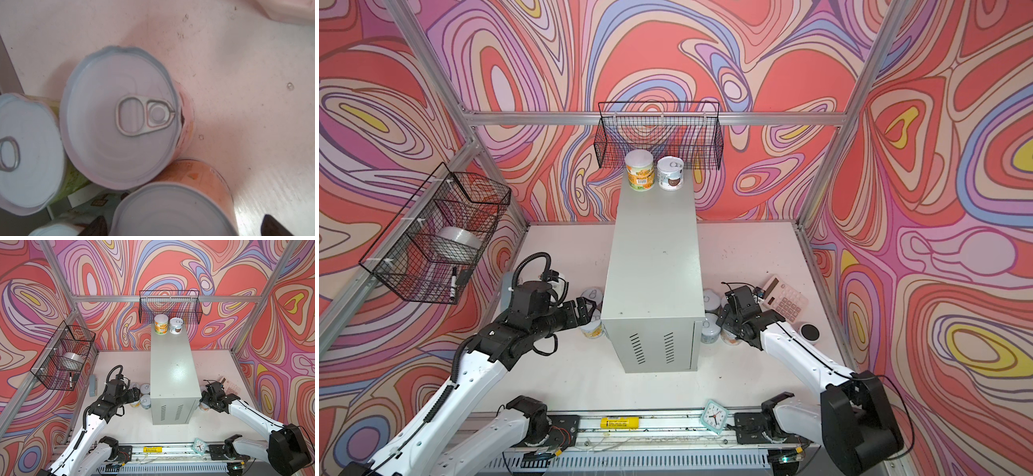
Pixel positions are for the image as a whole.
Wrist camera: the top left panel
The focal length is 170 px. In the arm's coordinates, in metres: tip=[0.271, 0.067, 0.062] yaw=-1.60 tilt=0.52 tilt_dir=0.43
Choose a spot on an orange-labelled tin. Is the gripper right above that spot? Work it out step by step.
Orange-labelled tin: at (174, 233)
Going straight down, the gripper lands at: (179, 224)
Error right in the image ~ -0.001 m
Error up in the image ~ -0.001 m
Image right, in the arm's axes = (cos(yaw), sin(yaw)) = (cos(-1.60), sin(-1.60)) = (-0.029, -1.000)
Image up, in the arm's axes = (-sin(yaw), cos(yaw)) = (1.000, -0.029)
Move = error right * image right + error up * image up = -0.001 * (-0.029, -1.000) + (-0.001) * (1.000, -0.029) = (-0.001, 0.001) m
New position = tip + move = (0.271, 0.067) + (-0.001, 0.001) = (0.270, 0.068) m
Distance to move = sqrt((-0.001)**2 + 0.001**2) = 0.001 m
Lined up (within 0.02 m)? 0.001 < 0.02, so yes
